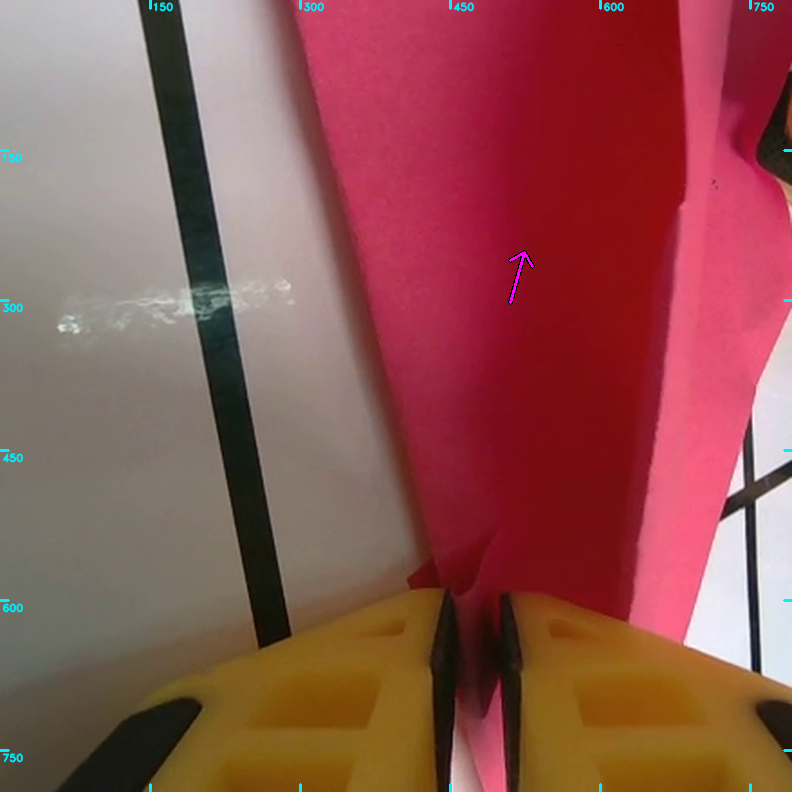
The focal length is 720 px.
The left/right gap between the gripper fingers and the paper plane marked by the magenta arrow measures six millimetres to the right.
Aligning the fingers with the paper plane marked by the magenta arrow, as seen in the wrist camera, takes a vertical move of forty-three millimetres up.
